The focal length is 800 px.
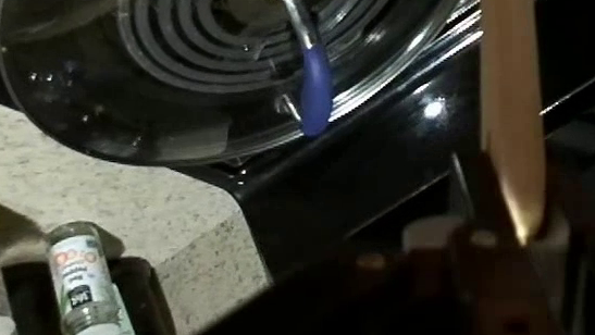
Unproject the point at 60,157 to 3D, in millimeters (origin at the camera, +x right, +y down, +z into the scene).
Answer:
(-182, -9, 636)

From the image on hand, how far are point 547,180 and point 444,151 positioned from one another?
457mm

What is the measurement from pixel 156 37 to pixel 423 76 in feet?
0.747

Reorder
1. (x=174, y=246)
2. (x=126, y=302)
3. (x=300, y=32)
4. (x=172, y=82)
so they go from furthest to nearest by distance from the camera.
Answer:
(x=174, y=246) > (x=126, y=302) > (x=172, y=82) > (x=300, y=32)

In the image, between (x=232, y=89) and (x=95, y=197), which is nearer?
(x=232, y=89)

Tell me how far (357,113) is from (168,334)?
321 millimetres

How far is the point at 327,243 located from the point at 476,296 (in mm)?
532

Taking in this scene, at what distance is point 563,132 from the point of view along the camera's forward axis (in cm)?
56.6

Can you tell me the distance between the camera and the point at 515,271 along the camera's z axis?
0.116 meters

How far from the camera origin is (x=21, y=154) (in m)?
0.615

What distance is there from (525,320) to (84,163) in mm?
592

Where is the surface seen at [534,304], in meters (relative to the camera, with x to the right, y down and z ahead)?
(0.030, 0.017, 0.101)

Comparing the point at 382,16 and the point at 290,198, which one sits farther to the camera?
the point at 290,198

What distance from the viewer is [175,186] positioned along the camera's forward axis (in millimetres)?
737

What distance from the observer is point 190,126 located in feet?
1.874

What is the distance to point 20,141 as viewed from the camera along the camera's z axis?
60.2cm

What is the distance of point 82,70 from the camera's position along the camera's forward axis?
485 mm

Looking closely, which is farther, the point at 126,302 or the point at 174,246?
the point at 174,246

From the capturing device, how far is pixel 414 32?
0.575 metres

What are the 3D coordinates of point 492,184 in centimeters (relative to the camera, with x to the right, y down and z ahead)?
(3.6, 0.3, 14.7)

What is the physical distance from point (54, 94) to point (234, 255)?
359 mm

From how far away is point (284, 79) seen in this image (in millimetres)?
555

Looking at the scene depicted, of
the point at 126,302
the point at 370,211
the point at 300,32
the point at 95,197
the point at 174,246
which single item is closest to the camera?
the point at 300,32
